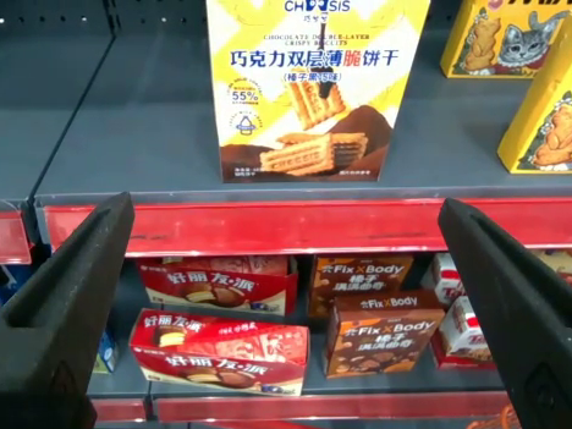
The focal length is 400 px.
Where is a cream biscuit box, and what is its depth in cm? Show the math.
Location: (307, 80)
Edges: (213, 91), (403, 91)
Size in pixels = 403 − 213 = 190 px
True size ≈ 11.4 cm
Depth = focal length × true size / size in pixels = 400 × 11.4 / 190 = 24.0 cm
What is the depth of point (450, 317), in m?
0.516
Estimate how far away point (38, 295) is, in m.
0.081
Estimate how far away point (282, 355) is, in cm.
50.2
